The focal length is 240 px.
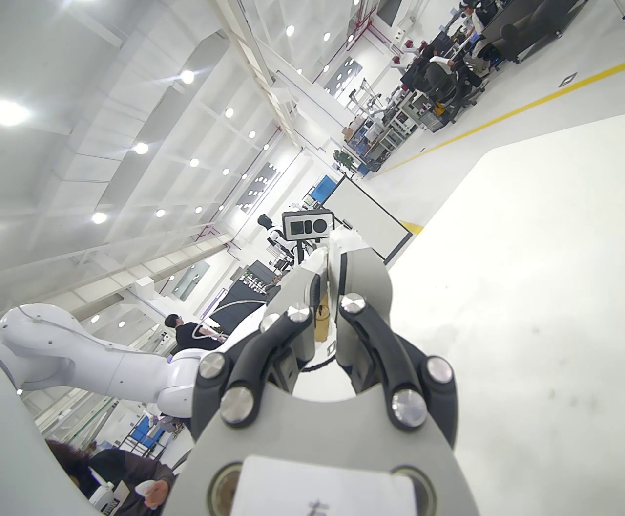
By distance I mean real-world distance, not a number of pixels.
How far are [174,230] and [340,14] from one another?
6.782 m

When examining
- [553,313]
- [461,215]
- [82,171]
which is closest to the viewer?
[553,313]

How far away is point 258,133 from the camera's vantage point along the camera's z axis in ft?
20.704

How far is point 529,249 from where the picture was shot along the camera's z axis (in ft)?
0.990

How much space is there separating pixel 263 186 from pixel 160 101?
3.592m

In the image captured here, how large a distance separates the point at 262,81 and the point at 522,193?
569.9 centimetres

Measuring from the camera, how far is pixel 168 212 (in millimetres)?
5430

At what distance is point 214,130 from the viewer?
4.901m

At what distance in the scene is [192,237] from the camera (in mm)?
6806

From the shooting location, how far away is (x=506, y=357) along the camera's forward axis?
0.243 meters

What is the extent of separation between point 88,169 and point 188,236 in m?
3.668

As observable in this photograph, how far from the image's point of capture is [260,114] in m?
5.798

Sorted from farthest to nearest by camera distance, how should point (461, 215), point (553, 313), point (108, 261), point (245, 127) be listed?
point (245, 127)
point (108, 261)
point (461, 215)
point (553, 313)

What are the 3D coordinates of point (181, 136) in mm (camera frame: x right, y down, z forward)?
(-2581, -2086, 4245)

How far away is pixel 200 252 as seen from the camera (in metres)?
6.465

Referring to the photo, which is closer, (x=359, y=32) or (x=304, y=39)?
(x=304, y=39)

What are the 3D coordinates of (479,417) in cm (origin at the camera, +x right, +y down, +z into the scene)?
(17.0, 18.0, 22.7)

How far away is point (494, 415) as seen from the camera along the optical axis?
0.709ft

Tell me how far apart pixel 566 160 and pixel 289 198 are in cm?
671.8

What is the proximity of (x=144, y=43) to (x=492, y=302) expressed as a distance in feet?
13.979

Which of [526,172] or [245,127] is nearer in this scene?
[526,172]

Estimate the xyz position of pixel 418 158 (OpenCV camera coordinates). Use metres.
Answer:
(1.806, -1.559, 4.090)

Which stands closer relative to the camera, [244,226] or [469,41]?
[469,41]
